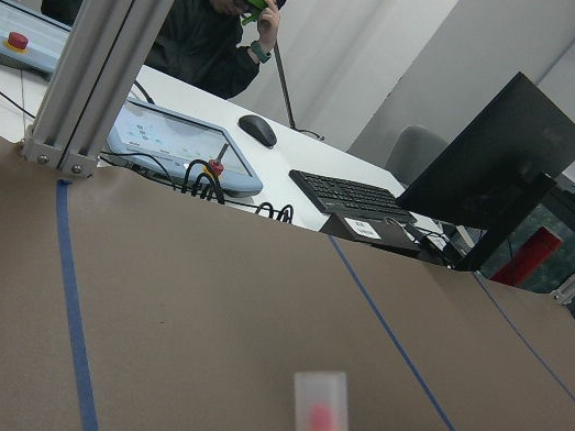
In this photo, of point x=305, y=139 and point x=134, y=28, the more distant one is point x=305, y=139.
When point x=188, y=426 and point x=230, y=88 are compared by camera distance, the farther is point x=230, y=88.
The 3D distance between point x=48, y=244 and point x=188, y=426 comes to 7.5 inches.
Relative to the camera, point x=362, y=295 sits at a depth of 26.5 inches.
